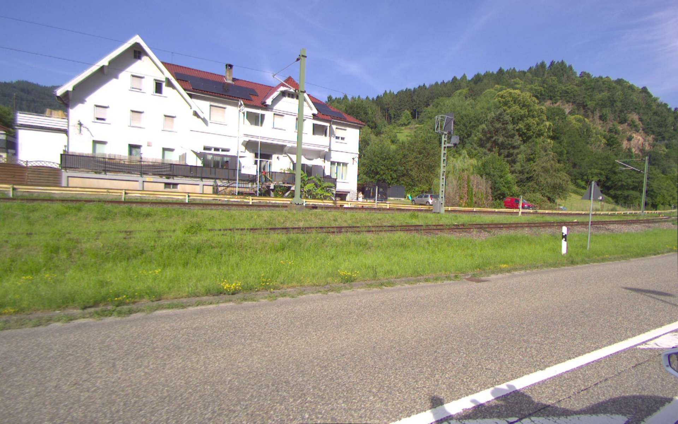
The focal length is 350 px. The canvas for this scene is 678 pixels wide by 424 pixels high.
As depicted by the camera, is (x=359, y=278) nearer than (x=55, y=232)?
Yes

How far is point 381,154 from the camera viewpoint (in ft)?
186

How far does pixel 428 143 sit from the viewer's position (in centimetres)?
5935

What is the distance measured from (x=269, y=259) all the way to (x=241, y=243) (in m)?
1.27

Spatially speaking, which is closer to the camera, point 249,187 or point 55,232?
point 55,232

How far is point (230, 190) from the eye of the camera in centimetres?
2748

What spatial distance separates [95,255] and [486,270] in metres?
8.96

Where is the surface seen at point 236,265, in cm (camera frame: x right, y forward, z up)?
(-224, 739, -104)

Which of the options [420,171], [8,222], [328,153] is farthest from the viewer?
[420,171]

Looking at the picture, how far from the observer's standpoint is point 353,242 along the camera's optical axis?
10587 mm

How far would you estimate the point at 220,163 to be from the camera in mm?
31880

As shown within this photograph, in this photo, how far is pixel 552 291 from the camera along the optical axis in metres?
6.89

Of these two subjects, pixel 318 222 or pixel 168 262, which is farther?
pixel 318 222

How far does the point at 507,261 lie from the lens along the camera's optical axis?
383 inches

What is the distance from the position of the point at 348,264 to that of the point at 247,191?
74.3 ft

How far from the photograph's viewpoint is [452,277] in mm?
8129

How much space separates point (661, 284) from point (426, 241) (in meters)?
6.07

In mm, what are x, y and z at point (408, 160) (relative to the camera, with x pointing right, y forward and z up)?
(11541, 60554, 9060)

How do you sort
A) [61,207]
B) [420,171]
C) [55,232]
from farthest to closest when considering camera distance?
[420,171] → [61,207] → [55,232]

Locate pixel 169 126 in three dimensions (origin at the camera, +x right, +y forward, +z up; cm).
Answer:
(-1450, 2930, 712)

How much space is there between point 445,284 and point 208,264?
4.97 meters

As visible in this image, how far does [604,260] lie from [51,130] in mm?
34055

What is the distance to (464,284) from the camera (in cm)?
737
